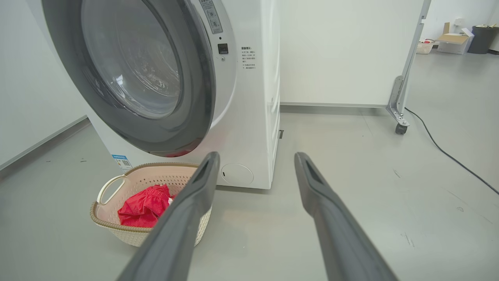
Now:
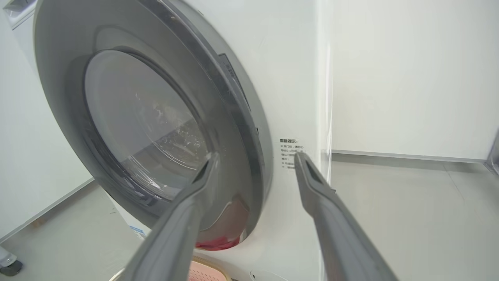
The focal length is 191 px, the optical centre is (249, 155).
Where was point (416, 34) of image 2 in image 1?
[302, 14]
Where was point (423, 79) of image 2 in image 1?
[307, 47]
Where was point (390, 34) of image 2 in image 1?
[285, 12]
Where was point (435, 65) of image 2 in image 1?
[313, 37]
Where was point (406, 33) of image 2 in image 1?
[295, 12]
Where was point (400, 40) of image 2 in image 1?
[292, 17]
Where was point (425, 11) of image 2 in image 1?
out of view
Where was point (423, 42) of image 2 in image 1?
[306, 20]
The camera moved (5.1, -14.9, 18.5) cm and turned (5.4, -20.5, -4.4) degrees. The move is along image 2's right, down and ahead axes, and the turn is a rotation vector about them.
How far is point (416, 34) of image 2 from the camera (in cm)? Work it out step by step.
In image 1: (302, 14)
Lens distortion: too large to triangulate
Depth: about 53.7 cm
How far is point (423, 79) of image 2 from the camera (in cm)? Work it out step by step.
In image 1: (307, 47)
Lens distortion: too large to triangulate
Depth: about 58.0 cm
